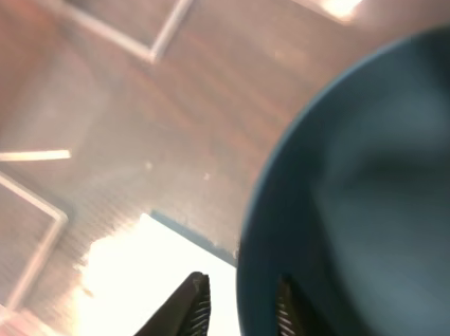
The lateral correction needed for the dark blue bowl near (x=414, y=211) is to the right.
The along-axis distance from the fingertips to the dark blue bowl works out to 72 mm.
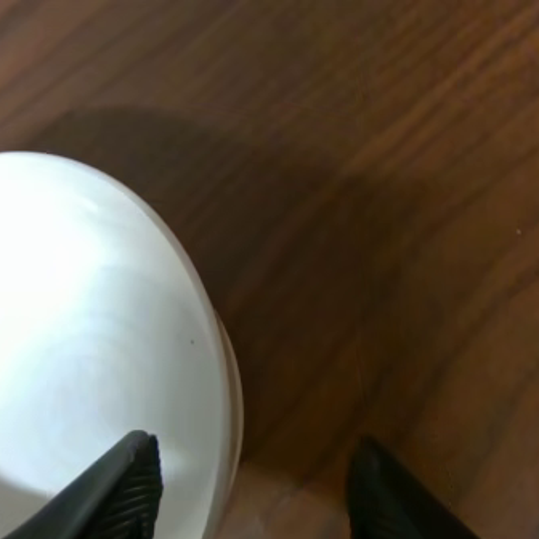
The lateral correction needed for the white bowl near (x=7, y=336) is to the left.
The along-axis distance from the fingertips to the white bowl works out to 54 mm.
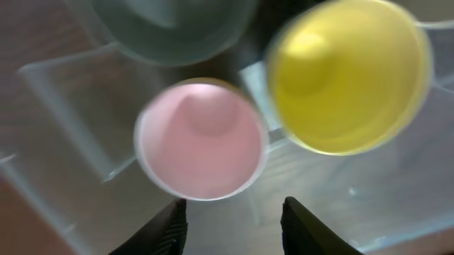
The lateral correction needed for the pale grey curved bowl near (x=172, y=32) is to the left.
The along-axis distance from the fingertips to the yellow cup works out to 99 mm.
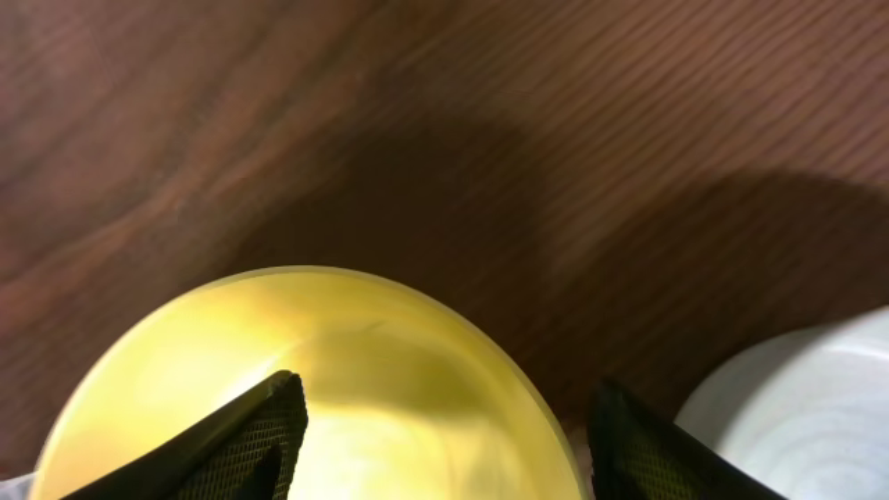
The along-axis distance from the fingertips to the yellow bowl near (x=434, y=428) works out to 25 mm.
